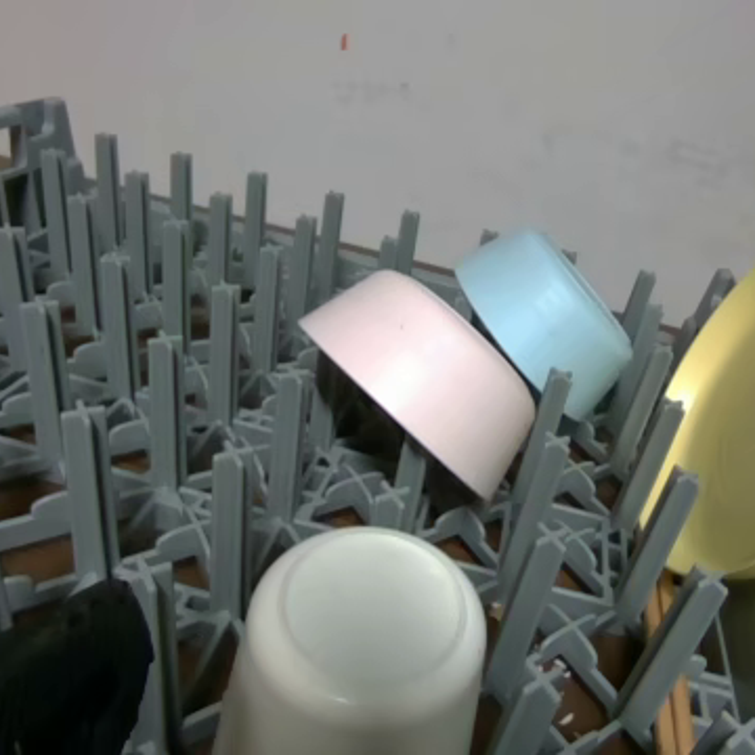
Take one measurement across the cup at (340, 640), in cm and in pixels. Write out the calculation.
Actual size ≈ 5.7 cm
Opposite edges: (240, 640), (485, 640)
Size in the image = 485 - 240 = 245 px
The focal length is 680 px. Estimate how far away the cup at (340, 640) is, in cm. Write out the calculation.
Depth = focal length × actual size / size in the image = 680 × 5.7 / 245 = 15.8 cm
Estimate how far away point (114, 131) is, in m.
0.605
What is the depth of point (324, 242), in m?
0.479
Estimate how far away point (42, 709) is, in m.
0.075
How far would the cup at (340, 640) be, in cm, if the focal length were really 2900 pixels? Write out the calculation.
Depth = focal length × actual size / size in the image = 2900 × 5.7 / 245 = 67.5 cm
